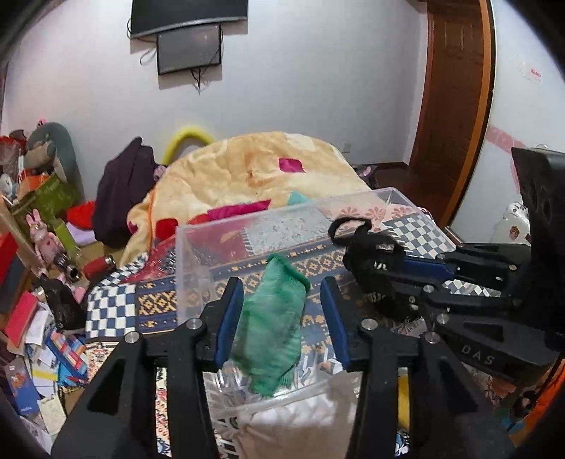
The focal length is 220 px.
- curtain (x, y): Not in frame.
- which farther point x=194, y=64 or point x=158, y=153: Point x=158, y=153.
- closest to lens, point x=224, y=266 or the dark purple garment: Point x=224, y=266.
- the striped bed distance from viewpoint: No striped bed visible.
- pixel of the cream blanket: x=254, y=176
